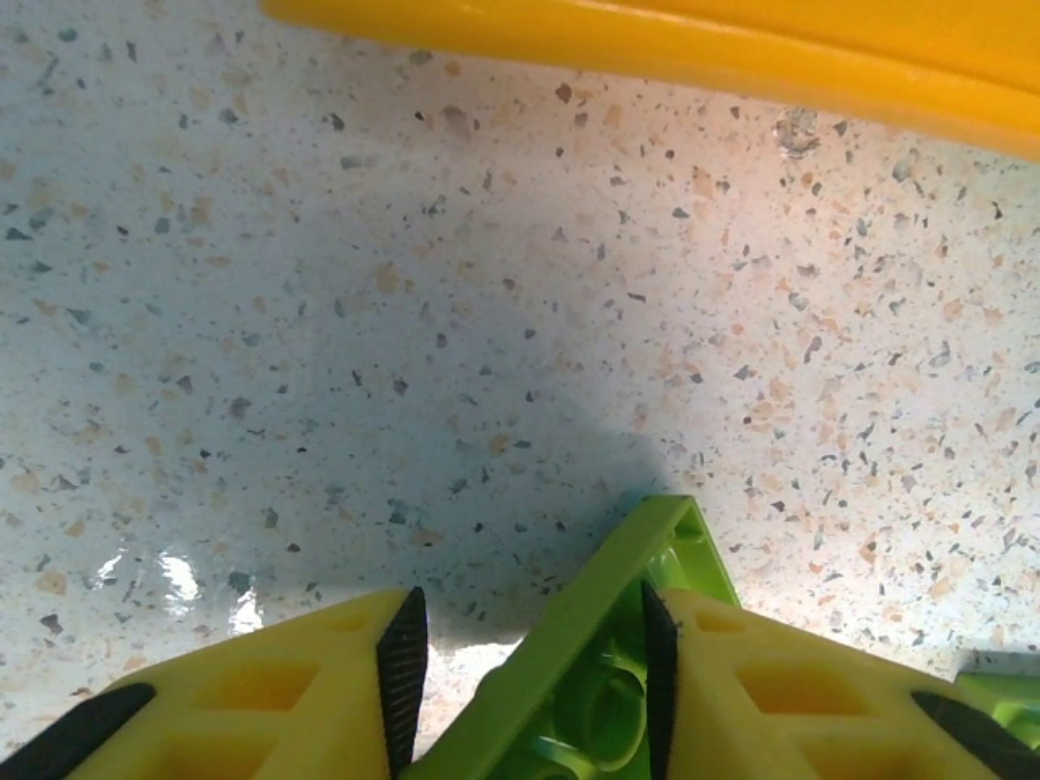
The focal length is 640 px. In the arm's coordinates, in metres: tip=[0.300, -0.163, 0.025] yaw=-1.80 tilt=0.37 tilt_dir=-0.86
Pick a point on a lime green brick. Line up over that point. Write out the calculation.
Lime green brick: at (605, 642)
Going straight down, the gripper lands at: (528, 621)
Offset right in the picture: about 0.009 m
Offset up in the picture: about 0.000 m
Picture right, in the arm's axes = (cos(yaw), sin(yaw)) = (cos(-1.80), sin(-1.80)) = (-0.227, -0.974)
Picture up, in the arm's axes = (-sin(yaw), cos(yaw)) = (0.974, -0.227)
Move = offset right * picture right + offset up * picture up = 0.009 * (-0.227, -0.974) + 0.000 * (0.974, -0.227) = (-0.002, -0.009) m
Goal = tip + move = (0.300, -0.163) + (-0.002, -0.009) = (0.298, -0.172) m
Distance to move = sqrt((-0.002)^2 + (-0.009)^2) = 0.009 m
Lined up before the move (within 0.02 m)? 0.009 < 0.02, so yes
